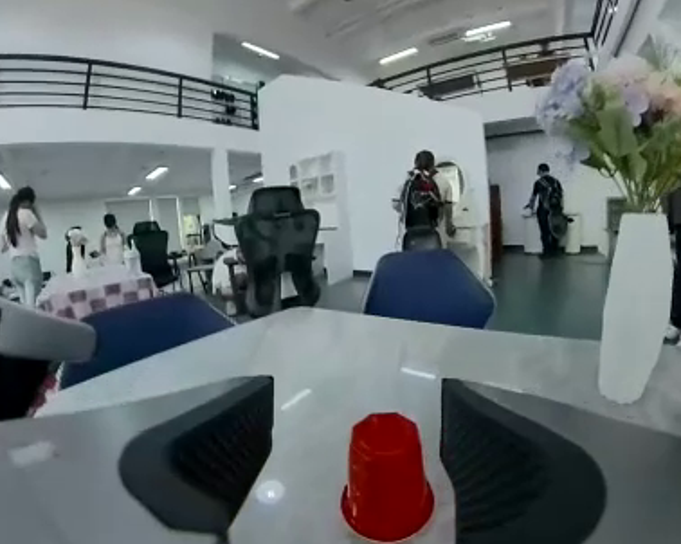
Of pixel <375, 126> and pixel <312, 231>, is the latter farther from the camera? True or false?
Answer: False.
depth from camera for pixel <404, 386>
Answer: Around 0.3 meters.
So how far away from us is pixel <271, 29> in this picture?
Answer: Around 4.8 meters.
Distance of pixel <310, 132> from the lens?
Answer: Around 4.0 meters.
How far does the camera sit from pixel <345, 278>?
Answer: Around 4.1 meters.
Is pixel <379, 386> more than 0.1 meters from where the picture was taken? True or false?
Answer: True.
